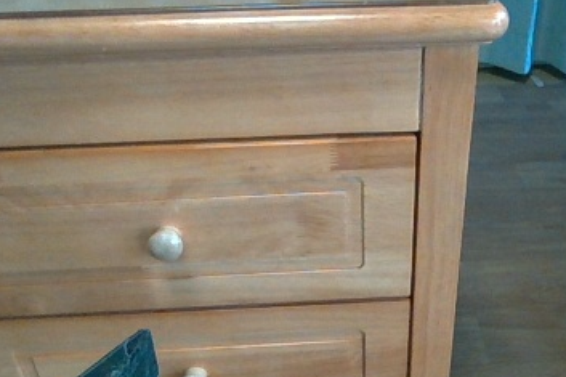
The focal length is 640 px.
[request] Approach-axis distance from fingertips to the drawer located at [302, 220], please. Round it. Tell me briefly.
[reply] About 33 centimetres, forward only.
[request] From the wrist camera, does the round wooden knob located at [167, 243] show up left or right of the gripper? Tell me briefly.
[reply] Left for the round wooden knob located at [167, 243].
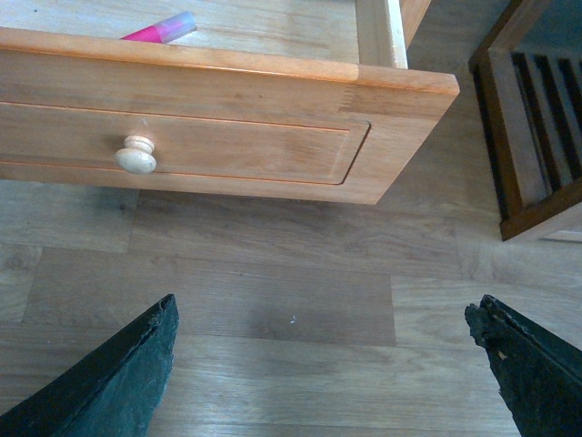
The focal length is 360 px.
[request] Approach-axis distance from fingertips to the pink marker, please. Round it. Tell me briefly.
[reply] About 28 centimetres, forward only.
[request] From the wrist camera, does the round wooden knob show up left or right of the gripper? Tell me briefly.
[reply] Left for the round wooden knob.
